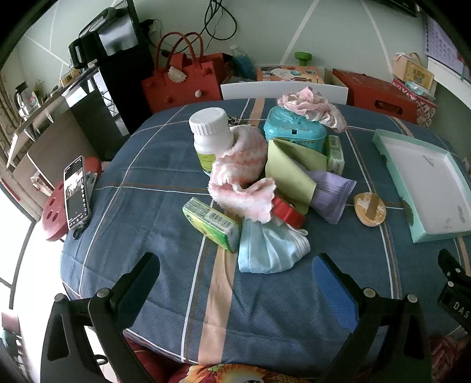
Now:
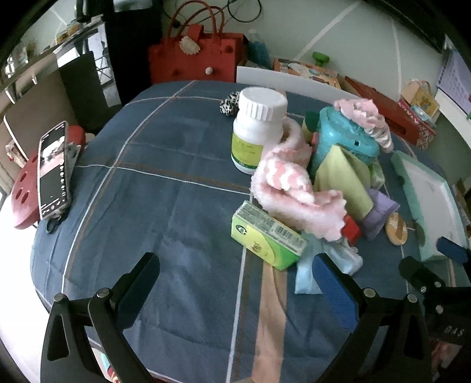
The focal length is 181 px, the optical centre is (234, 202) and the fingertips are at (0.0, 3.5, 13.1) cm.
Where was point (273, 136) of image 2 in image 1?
[222, 145]
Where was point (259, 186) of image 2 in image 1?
[210, 186]
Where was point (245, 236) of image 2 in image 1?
[194, 223]
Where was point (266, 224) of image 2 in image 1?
[203, 212]
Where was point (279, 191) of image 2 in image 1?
[221, 186]
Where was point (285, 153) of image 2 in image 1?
[230, 156]
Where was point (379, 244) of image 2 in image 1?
[346, 227]
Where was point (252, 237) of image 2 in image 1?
[197, 223]
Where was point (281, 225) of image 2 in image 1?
[215, 212]
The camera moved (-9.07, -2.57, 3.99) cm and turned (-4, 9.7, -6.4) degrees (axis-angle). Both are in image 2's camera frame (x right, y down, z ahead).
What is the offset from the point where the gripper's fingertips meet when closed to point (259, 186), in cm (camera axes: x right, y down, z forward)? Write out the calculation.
In image 1: (210, 186)
Lens distortion: small
Corrected for the turn = (210, 186) rotated by (4, -9.7, 6.4) degrees = (180, 168)
Disparity in x = 180 - 259 = -79 px
Pixels from centre = 180 - 234 = -54 px
Depth = (focal length · move right - pixels from centre · move ahead) / disparity = (181 · (-9.07) - (-54) · 3.99) / (-79) = (-1641.67 - (-215.46)) / (-79) = -1426.21 / (-79) = 18.1 cm
Right of the camera = (x - centre x) · depth / focal length = (259 - 234) · 18.1 / 181 = 2.5 cm
Down from the camera = (y - centre y) · depth / focal length = (186 - 202) · 18.1 / 181 = -1.6 cm
From the fingertips = (right, down, depth) - fingertips = (2.5, -1.6, 18.1) - (0.0, 3.5, 13.1) = (2.5, -5.1, 5.0) cm
If I closed now, would that point be between the fingertips? no
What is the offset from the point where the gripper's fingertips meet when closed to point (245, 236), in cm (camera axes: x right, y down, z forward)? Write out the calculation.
In image 1: (194, 223)
Lens distortion: small
Corrected for the turn = (194, 223) rotated by (4, -9.7, 6.4) degrees = (159, 204)
Disparity in x = 159 - 245 = -86 px
Pixels from centre = 159 - 234 = -75 px
Depth = (focal length · move right - pixels from centre · move ahead) / disparity = (181 · (-9.07) - (-75) · 3.99) / (-86) = (-1641.67 - (-299.25)) / (-86) = -1342.42 / (-86) = 15.6 cm
Right of the camera = (x - centre x) · depth / focal length = (245 - 234) · 15.6 / 181 = 0.9 cm
Down from the camera = (y - centre y) · depth / focal length = (236 - 202) · 15.6 / 181 = 2.9 cm
From the fingertips = (right, down, depth) - fingertips = (0.9, 2.9, 15.6) - (0.0, 3.5, 13.1) = (0.9, -0.6, 2.5) cm
If I closed now, would that point be between the fingertips? no
